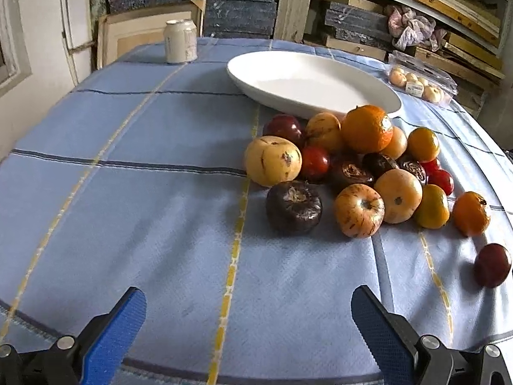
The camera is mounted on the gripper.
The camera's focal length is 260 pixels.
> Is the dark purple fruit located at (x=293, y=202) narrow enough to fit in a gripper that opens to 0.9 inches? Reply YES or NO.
NO
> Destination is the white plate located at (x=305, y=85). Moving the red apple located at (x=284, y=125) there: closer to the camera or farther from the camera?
farther
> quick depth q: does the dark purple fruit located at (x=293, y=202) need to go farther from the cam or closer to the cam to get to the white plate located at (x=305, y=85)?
farther
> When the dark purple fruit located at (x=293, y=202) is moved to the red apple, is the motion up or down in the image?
up
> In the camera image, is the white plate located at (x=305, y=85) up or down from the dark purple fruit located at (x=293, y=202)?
up
